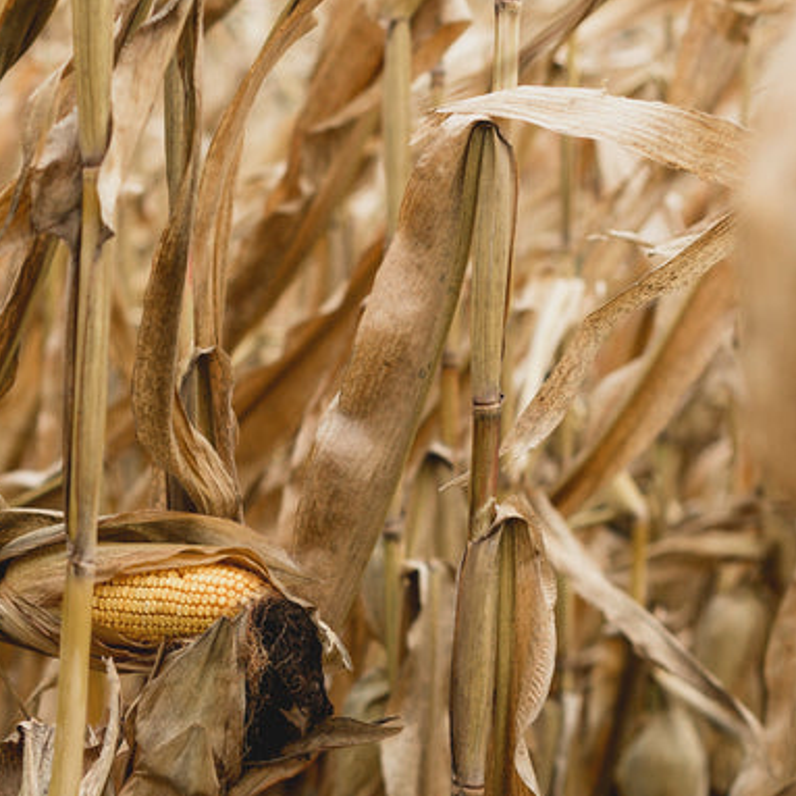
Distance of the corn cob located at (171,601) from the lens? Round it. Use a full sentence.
The camera sees the corn cob located at (171,601) at a depth of 46 inches.
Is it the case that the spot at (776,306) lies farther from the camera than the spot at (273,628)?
No.
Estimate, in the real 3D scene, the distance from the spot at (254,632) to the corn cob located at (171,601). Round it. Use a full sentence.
The segment joining the spot at (254,632) and the corn cob located at (171,601) has a length of 2 inches.
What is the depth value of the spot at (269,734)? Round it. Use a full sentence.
The camera is separated from the spot at (269,734) by 48 inches.
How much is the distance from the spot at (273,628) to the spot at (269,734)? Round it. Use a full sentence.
The real-world distance between the spot at (273,628) and the spot at (269,734) is approximately 3 inches.
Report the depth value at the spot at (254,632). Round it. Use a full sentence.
Seen from the camera, the spot at (254,632) lies at a depth of 46 inches.
